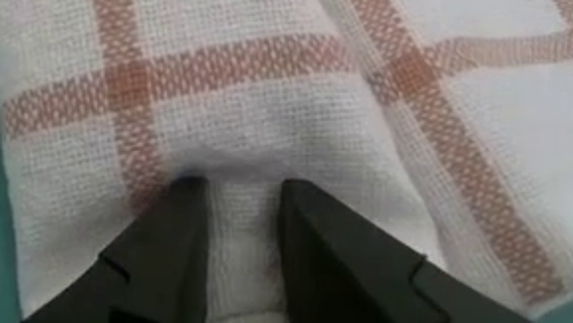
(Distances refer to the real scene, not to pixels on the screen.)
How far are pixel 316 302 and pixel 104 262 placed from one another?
28mm

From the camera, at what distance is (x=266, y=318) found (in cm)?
10.2

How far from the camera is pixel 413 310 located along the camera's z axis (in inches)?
2.65

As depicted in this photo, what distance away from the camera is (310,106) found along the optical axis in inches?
4.21

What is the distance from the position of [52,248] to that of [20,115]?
23 millimetres

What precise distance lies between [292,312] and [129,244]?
27 mm

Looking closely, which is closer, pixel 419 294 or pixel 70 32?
pixel 419 294

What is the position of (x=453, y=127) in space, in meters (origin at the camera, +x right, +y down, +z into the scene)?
(0.031, -0.007, 0.132)

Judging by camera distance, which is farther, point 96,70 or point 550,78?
point 550,78

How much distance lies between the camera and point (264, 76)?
10.5 centimetres

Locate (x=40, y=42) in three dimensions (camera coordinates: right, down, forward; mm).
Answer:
(-42, -20, 103)

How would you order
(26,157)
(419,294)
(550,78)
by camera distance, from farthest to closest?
(550,78) → (26,157) → (419,294)

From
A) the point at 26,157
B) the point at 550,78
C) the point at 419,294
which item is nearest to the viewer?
the point at 419,294

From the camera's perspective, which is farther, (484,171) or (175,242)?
(484,171)

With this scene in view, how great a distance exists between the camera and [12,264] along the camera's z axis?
10.8 centimetres

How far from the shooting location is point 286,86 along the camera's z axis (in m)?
0.106

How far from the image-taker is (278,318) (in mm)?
102

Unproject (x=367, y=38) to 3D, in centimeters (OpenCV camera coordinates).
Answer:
(1.6, -2.5, 13.2)

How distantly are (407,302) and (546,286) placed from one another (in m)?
0.070

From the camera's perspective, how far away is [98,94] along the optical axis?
10.2cm

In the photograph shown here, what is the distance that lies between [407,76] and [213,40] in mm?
45

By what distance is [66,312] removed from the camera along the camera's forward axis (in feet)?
0.202
